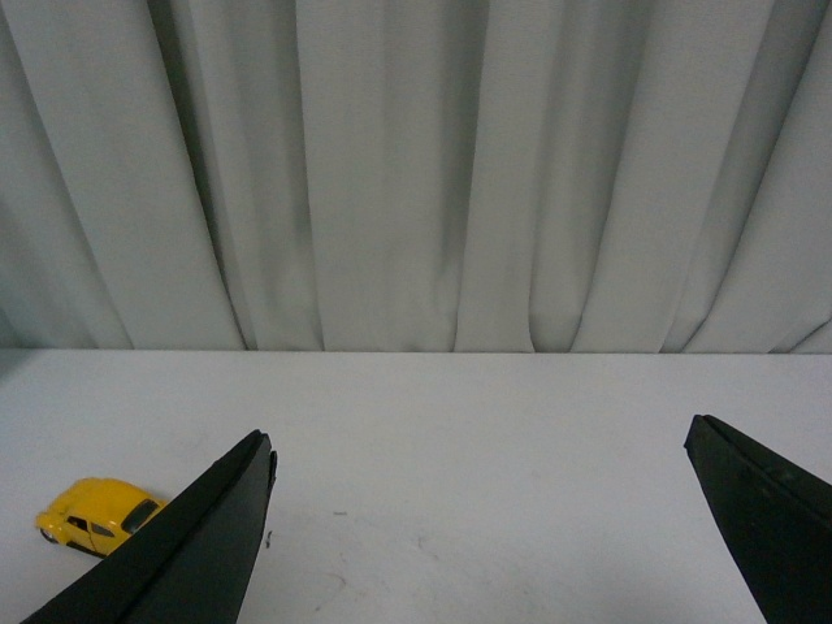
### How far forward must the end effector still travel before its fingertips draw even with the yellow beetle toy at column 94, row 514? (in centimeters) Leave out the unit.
16.3

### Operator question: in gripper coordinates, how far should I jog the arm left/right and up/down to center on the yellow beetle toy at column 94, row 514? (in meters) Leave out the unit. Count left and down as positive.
[0.232, 0.226]

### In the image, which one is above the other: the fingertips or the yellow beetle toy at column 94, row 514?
the fingertips

